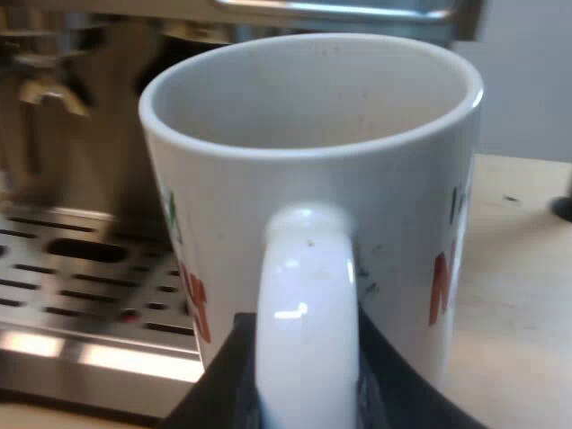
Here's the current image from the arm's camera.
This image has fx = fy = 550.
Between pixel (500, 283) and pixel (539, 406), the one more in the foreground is pixel (539, 406).
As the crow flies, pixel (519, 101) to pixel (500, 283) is 297mm.
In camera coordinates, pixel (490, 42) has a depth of 628mm.
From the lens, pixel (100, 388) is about 295mm away.
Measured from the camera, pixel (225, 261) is 128mm away.
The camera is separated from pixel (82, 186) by 377mm.
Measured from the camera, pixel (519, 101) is 654mm away.
